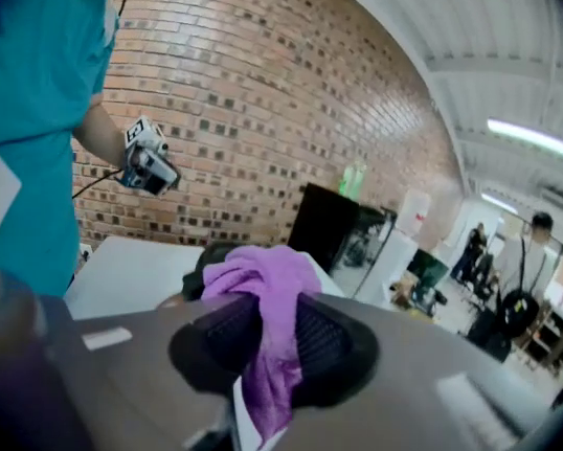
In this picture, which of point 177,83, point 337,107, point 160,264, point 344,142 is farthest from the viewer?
point 344,142

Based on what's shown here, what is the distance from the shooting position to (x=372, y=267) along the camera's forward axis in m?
0.869

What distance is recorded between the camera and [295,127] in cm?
73.7

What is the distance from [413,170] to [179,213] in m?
2.086

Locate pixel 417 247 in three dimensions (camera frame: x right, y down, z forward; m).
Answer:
(1.373, 0.244, 1.327)

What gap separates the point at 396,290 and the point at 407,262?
1.811 ft

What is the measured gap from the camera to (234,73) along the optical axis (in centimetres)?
51.1

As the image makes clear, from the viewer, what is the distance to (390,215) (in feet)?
2.311

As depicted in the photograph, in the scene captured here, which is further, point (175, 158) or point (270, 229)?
point (270, 229)

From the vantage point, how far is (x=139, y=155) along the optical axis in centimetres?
25.3

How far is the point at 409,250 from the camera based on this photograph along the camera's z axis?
126.3 cm

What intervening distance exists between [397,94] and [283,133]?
108.7 cm

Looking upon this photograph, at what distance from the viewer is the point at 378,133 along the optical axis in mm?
953

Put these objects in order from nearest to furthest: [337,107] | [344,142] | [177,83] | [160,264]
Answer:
1. [160,264]
2. [177,83]
3. [337,107]
4. [344,142]

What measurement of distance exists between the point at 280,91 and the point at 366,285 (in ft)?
5.823

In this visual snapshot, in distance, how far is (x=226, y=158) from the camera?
69.0cm

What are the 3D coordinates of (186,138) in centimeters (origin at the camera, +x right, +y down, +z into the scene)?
(-42.3, -38.3, 57.8)

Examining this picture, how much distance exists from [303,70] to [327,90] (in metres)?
0.173

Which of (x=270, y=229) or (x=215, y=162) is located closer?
(x=215, y=162)

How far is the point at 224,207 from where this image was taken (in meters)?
0.801

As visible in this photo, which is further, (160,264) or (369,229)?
(369,229)

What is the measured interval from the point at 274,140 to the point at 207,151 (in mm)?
334

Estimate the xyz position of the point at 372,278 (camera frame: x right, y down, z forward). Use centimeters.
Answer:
(91.1, 54.9, 145.0)
